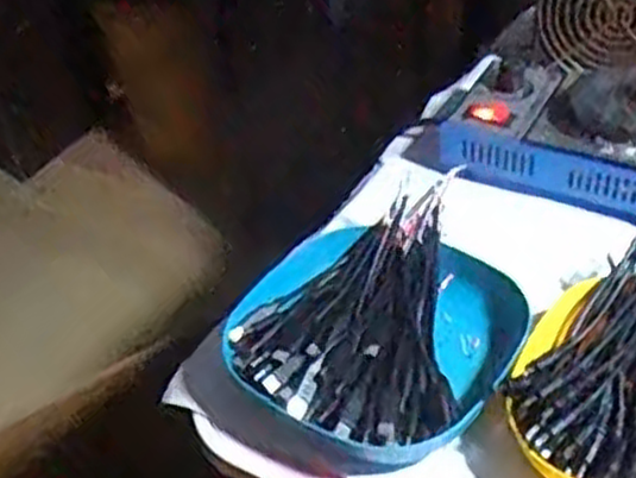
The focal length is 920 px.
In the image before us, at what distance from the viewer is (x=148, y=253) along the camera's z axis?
57.60 inches

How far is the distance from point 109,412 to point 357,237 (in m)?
0.39

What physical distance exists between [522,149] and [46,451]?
1.635 feet

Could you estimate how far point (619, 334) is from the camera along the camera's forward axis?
0.43 meters

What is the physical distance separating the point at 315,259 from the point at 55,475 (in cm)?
42.4

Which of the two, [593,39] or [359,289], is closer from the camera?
[359,289]

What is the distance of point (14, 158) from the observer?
1292 millimetres

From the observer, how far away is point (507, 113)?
579 millimetres

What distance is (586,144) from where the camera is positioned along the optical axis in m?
0.55

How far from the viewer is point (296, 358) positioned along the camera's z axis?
0.45 metres

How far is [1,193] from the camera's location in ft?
4.26

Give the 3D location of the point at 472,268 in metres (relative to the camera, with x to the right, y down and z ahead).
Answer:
(0.086, 0.016, 0.505)

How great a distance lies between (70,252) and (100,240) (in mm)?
47

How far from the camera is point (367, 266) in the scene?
19.37 inches

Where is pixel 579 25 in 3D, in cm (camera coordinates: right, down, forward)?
(18.7, -15.3, 65.0)

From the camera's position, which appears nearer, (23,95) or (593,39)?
(593,39)

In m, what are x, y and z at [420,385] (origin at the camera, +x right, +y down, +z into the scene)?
(0.050, 0.072, 0.449)

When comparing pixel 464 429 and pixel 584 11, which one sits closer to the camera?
pixel 464 429

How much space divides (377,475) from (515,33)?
1.381 ft

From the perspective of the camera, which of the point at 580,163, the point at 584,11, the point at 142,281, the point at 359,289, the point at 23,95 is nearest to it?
the point at 359,289

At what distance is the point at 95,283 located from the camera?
143.8 centimetres

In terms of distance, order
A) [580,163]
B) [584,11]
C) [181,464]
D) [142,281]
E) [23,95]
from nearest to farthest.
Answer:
[580,163], [584,11], [181,464], [23,95], [142,281]

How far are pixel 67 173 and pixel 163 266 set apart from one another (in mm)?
241
